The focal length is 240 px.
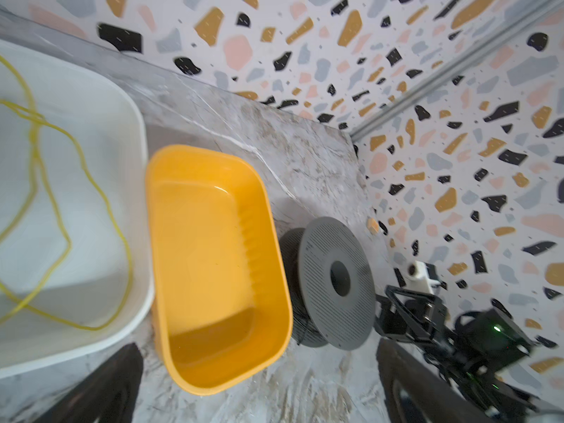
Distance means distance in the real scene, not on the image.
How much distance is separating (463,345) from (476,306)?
303mm

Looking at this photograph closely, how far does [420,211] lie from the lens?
0.711 meters

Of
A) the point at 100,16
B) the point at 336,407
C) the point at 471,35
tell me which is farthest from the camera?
the point at 471,35

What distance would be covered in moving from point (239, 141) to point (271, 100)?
17.6 centimetres

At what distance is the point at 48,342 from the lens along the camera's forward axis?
17.3cm

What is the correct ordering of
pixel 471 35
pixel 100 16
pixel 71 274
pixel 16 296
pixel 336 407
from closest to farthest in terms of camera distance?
pixel 16 296 < pixel 71 274 < pixel 100 16 < pixel 336 407 < pixel 471 35

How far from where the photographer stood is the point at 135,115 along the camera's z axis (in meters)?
0.244

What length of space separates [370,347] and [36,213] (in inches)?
22.47

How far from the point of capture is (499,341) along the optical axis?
377 mm

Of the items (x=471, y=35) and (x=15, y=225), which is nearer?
(x=15, y=225)

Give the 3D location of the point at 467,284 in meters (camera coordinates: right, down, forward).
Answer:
(0.473, 0.175, 0.648)

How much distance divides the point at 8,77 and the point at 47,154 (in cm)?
6.5

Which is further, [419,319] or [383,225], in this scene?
[383,225]

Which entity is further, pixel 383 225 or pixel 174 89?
pixel 383 225

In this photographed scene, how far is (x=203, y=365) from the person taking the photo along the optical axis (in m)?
0.258

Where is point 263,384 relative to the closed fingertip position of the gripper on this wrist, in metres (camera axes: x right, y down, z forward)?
(-0.017, 0.165, 0.222)

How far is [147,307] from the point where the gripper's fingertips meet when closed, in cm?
15.2

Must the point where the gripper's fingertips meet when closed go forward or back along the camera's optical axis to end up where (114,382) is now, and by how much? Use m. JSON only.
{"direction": "back", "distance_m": 0.020}

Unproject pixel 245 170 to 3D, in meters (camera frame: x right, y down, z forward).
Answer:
(-0.054, -0.054, 0.338)

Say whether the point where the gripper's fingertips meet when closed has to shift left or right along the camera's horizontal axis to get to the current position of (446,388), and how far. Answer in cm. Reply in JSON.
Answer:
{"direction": "right", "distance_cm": 5.7}

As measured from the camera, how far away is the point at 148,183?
225 millimetres

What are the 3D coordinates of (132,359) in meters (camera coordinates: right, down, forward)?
(-0.057, 0.052, 0.083)

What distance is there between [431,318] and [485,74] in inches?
22.05

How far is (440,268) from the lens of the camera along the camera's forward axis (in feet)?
2.245

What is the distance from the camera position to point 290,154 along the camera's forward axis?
0.524 m

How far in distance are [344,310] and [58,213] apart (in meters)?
0.386

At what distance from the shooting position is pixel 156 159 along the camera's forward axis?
0.241 meters
